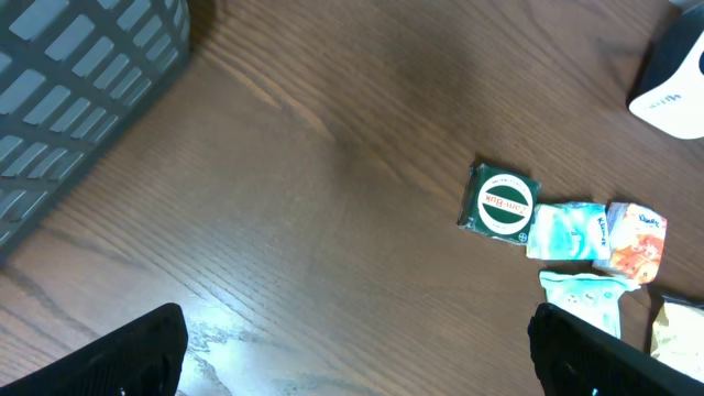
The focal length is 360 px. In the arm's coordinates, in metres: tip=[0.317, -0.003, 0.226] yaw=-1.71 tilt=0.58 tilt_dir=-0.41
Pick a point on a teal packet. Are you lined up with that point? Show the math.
Teal packet: pixel (568, 237)
Spot straight below the gripper: (308, 261)
Gap right in the picture ≈ 0.239 m
Gap up in the picture ≈ 0.025 m
Picture right, in the arm's axes = (cos(yaw), sin(yaw)) = (cos(-1.71), sin(-1.71)) = (-0.139, -0.990)
Picture up, in the arm's axes = (-sin(yaw), cos(yaw)) = (0.990, -0.139)
Move = gap right × picture right + gap up × picture up = 0.239 × (-0.139, -0.990) + 0.025 × (0.990, -0.139) = (-0.008, -0.240) m
Target = tip + move = (0.317, -0.003) + (-0.008, -0.240) = (0.309, -0.243) m
Distance to move = √((-0.008)² + (-0.240)²) = 0.240 m
Lined up (within 0.02 m)? 0.240 ≥ 0.02, so no
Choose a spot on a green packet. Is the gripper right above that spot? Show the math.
Green packet: pixel (499, 198)
Spot straight below the gripper: (308, 261)
Gap right in the picture ≈ 0.172 m
Gap up in the picture ≈ 0.060 m
Picture right, in the arm's axes = (cos(yaw), sin(yaw)) = (cos(-1.71), sin(-1.71)) = (-0.139, -0.990)
Picture up, in the arm's axes = (-sin(yaw), cos(yaw)) = (0.990, -0.139)
Move = gap right × picture right + gap up × picture up = 0.172 × (-0.139, -0.990) + 0.060 × (0.990, -0.139) = (0.035, -0.179) m
Target = tip + move = (0.317, -0.003) + (0.035, -0.179) = (0.352, -0.182) m
Distance to move = √(0.035² + (-0.179)²) = 0.182 m
Lined up (within 0.02 m)? 0.182 ≥ 0.02, so no
